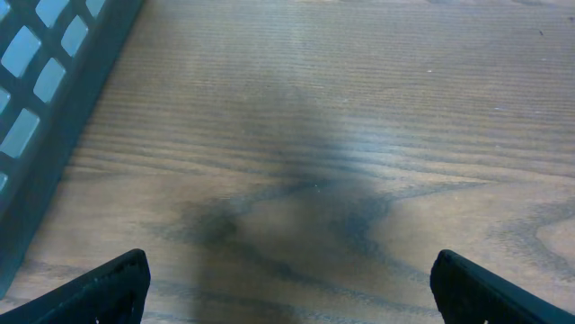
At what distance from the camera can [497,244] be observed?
184mm

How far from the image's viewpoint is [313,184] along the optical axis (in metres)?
0.201

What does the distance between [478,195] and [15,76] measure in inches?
11.30

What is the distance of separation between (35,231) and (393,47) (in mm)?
300

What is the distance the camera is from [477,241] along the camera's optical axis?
0.185 meters

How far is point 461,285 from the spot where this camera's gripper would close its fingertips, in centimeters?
5.1

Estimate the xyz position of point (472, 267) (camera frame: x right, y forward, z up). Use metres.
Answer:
(0.049, 0.078, -0.028)

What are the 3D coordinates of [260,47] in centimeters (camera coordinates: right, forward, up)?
(-2.4, 25.0, 9.9)

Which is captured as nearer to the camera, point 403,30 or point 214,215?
point 214,215

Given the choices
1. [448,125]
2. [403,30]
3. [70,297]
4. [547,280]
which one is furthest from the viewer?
[403,30]

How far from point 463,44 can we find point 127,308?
297 mm

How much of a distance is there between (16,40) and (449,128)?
275 mm

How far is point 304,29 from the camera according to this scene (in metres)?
0.259

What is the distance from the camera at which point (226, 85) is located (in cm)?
23.5

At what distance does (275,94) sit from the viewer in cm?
23.0

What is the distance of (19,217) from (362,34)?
0.283 meters

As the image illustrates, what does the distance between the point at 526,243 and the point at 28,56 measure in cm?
31.7

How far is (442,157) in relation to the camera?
0.209 metres

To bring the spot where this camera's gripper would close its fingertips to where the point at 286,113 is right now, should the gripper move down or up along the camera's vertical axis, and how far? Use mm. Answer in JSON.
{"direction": "up", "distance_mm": 71}

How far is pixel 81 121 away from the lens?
21.6 centimetres

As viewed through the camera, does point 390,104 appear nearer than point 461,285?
No

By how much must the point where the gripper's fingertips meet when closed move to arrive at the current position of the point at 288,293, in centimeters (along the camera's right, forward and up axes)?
(0.1, 7.8, -4.4)

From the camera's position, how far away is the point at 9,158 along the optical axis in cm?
15.8

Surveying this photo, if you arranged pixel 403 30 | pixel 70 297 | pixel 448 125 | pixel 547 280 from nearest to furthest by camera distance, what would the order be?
1. pixel 70 297
2. pixel 547 280
3. pixel 448 125
4. pixel 403 30

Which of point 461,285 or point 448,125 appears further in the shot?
point 448,125

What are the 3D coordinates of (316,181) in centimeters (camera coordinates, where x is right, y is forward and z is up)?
(1.9, 20.2, -1.3)

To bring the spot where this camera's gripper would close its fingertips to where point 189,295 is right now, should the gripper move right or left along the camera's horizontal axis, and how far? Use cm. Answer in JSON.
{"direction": "left", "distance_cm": 5.9}
